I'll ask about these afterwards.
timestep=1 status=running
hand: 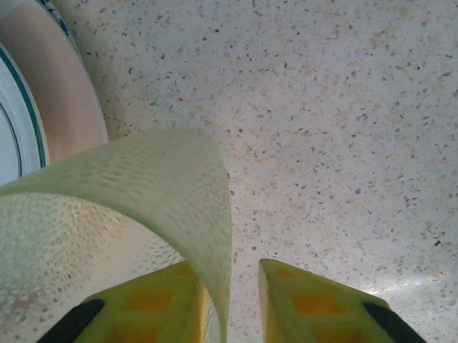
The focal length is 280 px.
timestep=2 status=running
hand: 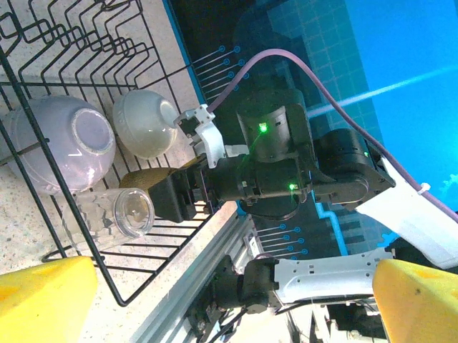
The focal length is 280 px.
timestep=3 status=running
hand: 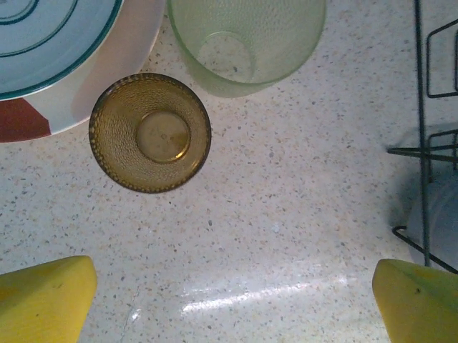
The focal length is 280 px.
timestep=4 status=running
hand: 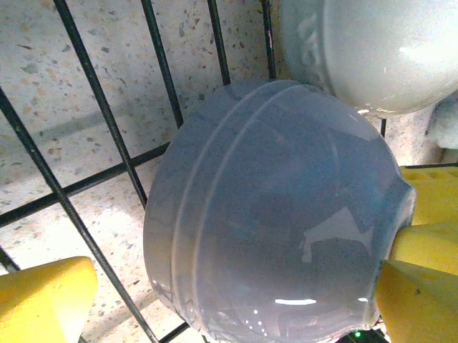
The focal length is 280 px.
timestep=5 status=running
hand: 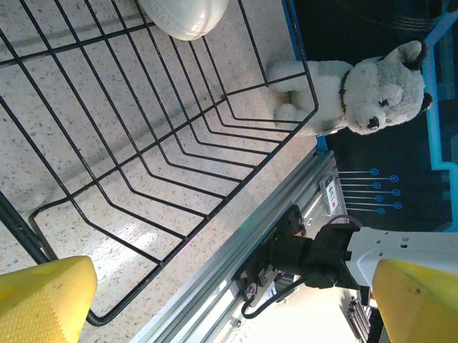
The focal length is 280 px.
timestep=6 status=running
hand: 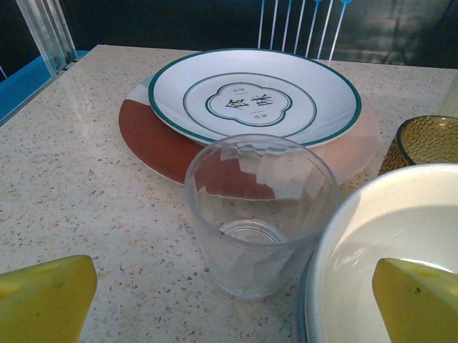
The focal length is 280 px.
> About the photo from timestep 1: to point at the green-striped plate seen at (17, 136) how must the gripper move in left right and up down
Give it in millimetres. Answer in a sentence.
The alignment correction needed for the green-striped plate seen at (17, 136) in the gripper frame is 133 mm left and 15 mm up.
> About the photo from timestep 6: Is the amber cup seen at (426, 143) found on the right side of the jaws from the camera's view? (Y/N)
Y
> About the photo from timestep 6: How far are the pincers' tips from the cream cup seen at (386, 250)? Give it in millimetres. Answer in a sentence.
The gap between the jaw tips and the cream cup seen at (386, 250) is about 81 mm.
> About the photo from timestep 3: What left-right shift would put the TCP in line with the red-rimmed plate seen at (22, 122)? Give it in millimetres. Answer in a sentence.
The side offset from the fingertips to the red-rimmed plate seen at (22, 122) works out to 159 mm left.
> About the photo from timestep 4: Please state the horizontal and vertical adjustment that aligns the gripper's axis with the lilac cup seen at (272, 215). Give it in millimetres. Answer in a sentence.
Lining up the fingers on the lilac cup seen at (272, 215) means moving them 12 mm right and 23 mm up.
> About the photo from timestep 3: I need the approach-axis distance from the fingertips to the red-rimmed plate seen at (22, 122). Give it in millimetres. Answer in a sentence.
The along-axis distance from the fingertips to the red-rimmed plate seen at (22, 122) works out to 130 mm.
